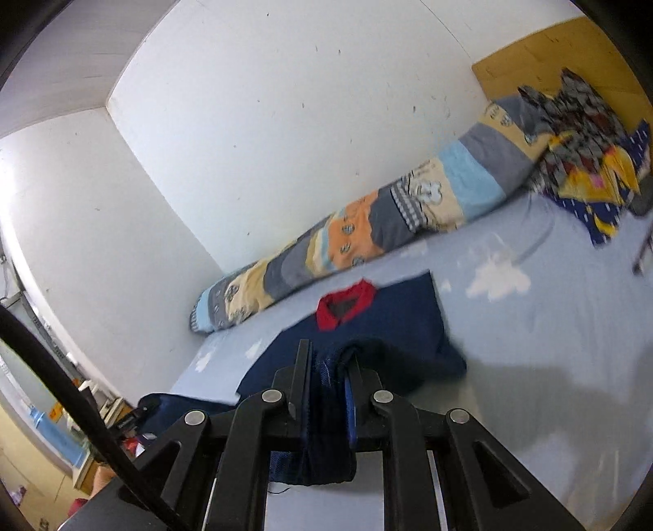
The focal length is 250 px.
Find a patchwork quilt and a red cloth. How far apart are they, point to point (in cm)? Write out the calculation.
Patchwork quilt: pixel (472, 176), depth ≈ 55.4 cm
Red cloth: pixel (363, 292), depth ≈ 62.3 cm
Offset across the image ≈ 44.3 cm
Depth offset = 62.3 - 55.4 = 6.9 cm
Straight-line distance = √(offset across the image² + depth offset²) = √(44.3² + 6.9²) = 44.8 cm
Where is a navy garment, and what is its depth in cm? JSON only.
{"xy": [402, 317], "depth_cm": 46.4}
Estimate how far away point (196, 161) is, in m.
1.271
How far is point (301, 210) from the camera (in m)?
1.348
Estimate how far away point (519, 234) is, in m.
0.419
